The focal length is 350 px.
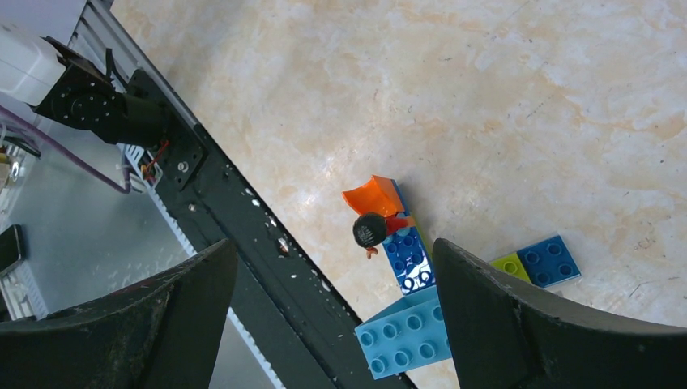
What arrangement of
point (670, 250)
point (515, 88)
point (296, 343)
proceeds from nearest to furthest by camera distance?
point (670, 250)
point (515, 88)
point (296, 343)

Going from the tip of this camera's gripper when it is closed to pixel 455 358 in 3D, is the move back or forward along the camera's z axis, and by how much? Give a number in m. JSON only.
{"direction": "back", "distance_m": 0.029}

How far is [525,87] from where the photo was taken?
0.907 ft

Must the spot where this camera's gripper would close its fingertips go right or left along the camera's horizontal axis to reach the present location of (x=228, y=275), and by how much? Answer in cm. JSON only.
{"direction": "left", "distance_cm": 4.1}

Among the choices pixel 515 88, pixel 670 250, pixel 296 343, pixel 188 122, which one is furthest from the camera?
pixel 188 122

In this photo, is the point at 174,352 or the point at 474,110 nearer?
the point at 174,352

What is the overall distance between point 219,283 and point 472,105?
0.253 metres

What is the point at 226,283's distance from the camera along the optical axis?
0.133 meters

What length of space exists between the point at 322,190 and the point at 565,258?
22.0 centimetres

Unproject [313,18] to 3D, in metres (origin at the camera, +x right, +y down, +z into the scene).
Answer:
(-0.032, -0.191, 0.374)

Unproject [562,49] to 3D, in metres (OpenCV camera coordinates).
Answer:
(0.167, -0.112, 0.265)

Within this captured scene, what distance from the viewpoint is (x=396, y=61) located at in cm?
32.8

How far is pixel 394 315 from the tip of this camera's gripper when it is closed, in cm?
7.8

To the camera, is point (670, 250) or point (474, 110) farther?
point (474, 110)

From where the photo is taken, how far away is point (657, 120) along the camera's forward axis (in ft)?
0.780

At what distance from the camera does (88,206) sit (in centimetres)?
56.6

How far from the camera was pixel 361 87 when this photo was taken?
0.345 metres

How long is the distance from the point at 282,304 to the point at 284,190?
12.3cm

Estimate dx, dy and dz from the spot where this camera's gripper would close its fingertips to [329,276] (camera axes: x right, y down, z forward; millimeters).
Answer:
(-11, 60, 207)

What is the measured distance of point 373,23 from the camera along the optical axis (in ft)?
1.115

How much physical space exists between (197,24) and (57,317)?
485 mm

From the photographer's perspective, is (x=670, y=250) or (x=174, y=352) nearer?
(x=174, y=352)

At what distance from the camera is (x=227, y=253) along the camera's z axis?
0.440ft

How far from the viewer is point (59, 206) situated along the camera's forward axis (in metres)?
0.611

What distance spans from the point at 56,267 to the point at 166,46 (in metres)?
0.437

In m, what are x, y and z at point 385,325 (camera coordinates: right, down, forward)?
(0.024, 0.074, 0.200)

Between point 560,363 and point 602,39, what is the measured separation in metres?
0.282
